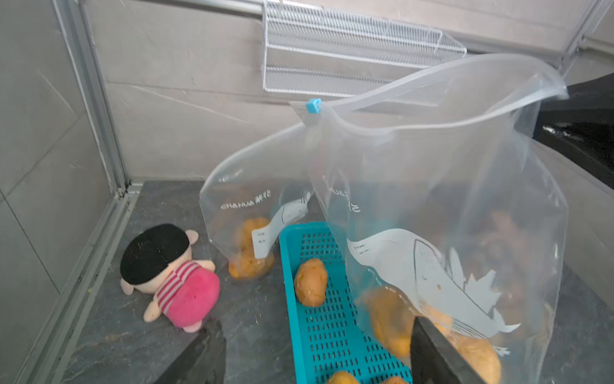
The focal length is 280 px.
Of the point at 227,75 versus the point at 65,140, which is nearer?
the point at 65,140

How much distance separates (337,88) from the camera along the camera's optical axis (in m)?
0.616

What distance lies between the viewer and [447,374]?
0.072 metres

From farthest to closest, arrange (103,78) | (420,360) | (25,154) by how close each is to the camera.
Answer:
(103,78) → (25,154) → (420,360)

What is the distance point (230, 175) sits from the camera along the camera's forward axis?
1.185 feet

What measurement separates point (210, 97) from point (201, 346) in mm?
669

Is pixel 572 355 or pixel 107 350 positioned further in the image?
pixel 572 355

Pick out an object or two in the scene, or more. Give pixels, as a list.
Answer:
- zipper bag (438, 183)

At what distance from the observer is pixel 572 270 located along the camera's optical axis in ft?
2.344

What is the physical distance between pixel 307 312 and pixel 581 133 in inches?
18.63

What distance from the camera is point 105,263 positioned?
564mm

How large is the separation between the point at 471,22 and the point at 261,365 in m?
0.840

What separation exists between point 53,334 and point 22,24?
458 mm

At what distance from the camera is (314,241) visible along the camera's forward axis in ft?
1.852

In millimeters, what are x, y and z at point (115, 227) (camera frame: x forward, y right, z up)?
(650, -429, -73)

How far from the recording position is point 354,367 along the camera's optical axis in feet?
1.541

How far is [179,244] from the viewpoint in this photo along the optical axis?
512 mm

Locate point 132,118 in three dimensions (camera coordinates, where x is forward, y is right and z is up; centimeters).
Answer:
(66.7, -40.9, 16.4)
